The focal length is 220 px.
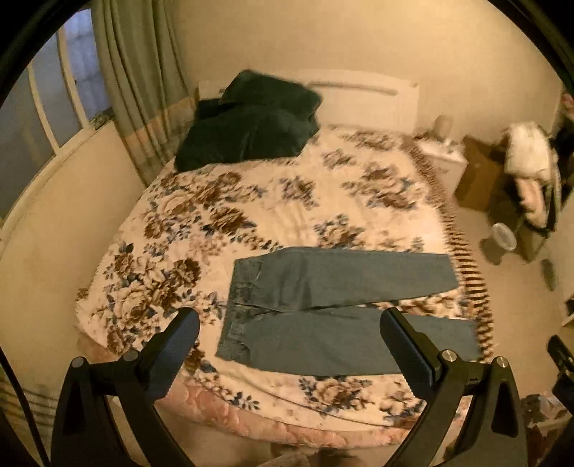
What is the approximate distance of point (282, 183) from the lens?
3.470 feet

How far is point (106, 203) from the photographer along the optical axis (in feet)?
3.29

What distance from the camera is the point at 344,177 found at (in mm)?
1065

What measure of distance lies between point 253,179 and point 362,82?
45.99 inches

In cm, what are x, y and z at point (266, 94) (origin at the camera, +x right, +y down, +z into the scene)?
(-14.0, -98.7, 122.0)

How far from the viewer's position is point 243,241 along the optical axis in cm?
84.6

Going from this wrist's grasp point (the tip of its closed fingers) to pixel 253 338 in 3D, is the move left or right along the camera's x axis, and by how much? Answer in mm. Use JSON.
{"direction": "left", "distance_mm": 101}

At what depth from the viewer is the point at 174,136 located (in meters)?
1.48

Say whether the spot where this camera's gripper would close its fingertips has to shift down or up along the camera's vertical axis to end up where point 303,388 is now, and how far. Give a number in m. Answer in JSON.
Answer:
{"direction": "down", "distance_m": 0.378}

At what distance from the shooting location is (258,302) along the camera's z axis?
686 mm

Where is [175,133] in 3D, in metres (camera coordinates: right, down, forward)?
(-0.919, -0.902, 1.483)

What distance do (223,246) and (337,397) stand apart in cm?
66.7

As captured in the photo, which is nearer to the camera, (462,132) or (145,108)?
(145,108)

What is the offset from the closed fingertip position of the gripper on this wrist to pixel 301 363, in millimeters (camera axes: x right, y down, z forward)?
(40, 305, 432)

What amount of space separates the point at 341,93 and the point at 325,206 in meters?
1.09

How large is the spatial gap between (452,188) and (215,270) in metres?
1.93

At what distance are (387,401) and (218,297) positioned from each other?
0.65m

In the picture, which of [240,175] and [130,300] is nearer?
[130,300]

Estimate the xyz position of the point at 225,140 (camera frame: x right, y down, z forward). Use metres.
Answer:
(-0.374, -0.614, 1.178)

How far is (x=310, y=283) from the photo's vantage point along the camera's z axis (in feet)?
2.34

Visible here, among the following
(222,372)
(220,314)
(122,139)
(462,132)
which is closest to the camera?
(222,372)

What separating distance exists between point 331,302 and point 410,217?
21.47 inches

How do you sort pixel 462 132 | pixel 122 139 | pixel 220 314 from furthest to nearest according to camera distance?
pixel 462 132 → pixel 122 139 → pixel 220 314

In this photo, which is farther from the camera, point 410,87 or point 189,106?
point 189,106

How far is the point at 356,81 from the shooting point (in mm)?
1271

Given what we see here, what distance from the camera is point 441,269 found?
2.277 feet

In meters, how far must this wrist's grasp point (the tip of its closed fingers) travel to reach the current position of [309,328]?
0.54
